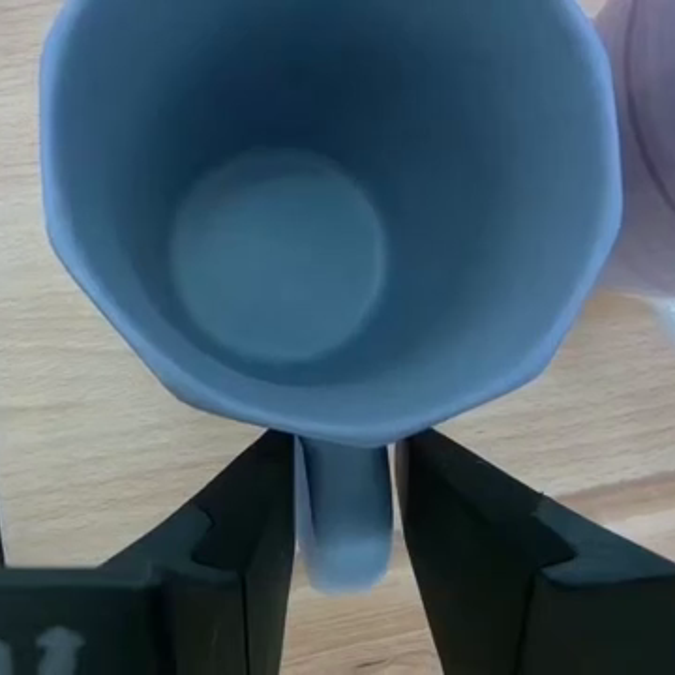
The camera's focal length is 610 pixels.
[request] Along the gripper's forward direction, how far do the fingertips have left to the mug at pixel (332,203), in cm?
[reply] 5.2
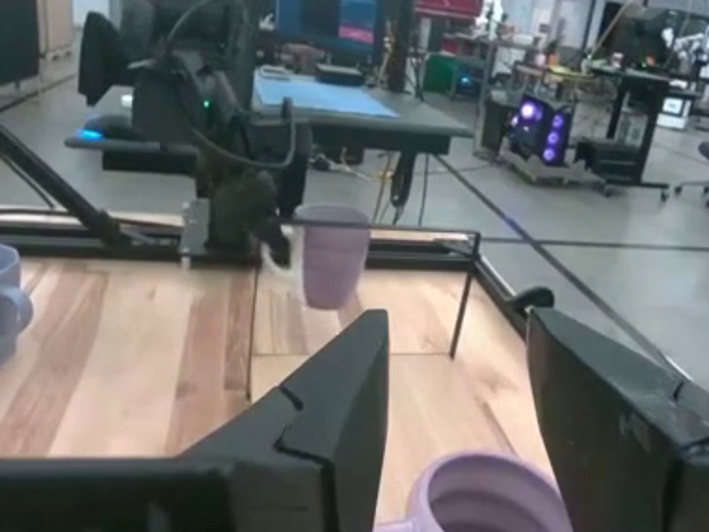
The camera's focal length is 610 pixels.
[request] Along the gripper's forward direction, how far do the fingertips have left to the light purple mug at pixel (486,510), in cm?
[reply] 15.2
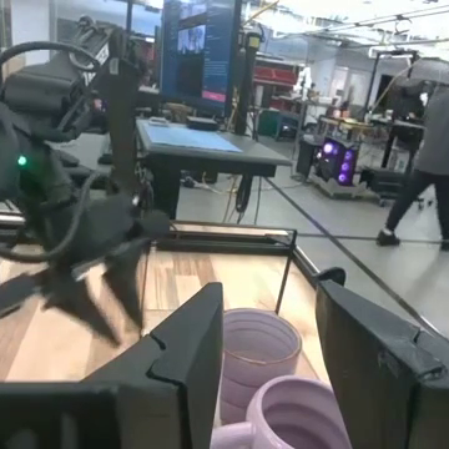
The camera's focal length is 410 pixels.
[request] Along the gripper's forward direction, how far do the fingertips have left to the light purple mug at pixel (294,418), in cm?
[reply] 15.0
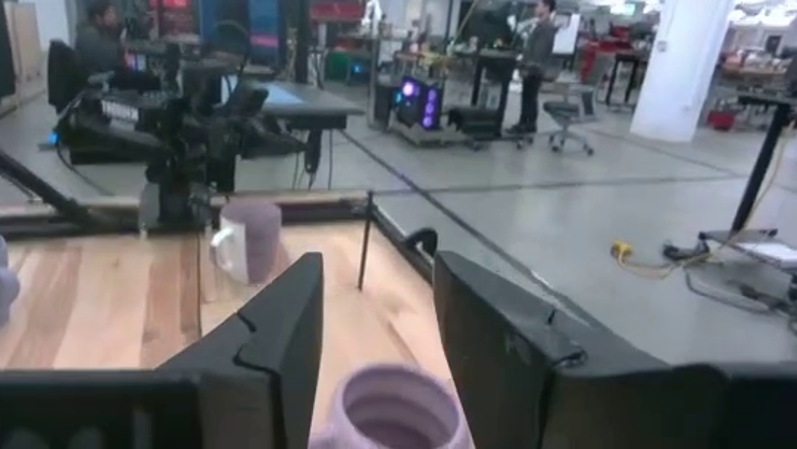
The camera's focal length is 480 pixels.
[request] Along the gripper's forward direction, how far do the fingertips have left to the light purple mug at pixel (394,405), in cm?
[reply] 15.4
